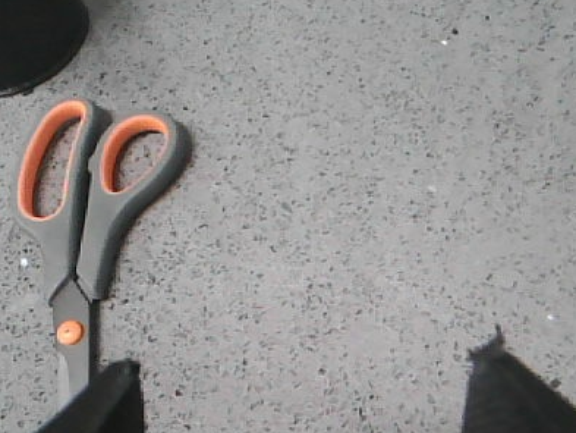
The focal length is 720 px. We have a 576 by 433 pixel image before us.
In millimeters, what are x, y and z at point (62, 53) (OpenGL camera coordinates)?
(-118, 85, -380)

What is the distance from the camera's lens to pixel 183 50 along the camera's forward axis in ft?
1.227

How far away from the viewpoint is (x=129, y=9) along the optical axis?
398mm

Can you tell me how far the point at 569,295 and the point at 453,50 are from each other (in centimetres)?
13.3

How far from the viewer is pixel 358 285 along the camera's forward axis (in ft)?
0.935

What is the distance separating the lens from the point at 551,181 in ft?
0.963

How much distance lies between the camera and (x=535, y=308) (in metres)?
0.266

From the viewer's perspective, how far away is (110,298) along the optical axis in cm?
30.4

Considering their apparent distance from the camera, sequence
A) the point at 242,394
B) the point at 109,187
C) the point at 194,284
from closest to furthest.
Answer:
the point at 242,394 < the point at 194,284 < the point at 109,187

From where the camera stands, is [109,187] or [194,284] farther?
[109,187]

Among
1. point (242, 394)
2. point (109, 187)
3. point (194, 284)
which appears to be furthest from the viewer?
point (109, 187)

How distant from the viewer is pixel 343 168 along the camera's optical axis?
0.316 m

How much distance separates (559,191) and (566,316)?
0.055m

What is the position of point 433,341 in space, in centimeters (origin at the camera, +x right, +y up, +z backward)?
(5.4, -4.7, -26.7)

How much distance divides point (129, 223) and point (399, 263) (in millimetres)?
121

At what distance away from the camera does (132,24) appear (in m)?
0.391

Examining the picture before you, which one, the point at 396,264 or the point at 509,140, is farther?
the point at 509,140

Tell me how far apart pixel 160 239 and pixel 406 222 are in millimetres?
107

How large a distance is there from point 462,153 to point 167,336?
5.75 inches

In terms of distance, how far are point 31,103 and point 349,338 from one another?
211 mm

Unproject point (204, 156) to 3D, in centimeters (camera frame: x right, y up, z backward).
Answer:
(-3.9, 2.8, -33.5)

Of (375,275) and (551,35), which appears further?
(551,35)

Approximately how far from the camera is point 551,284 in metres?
0.270
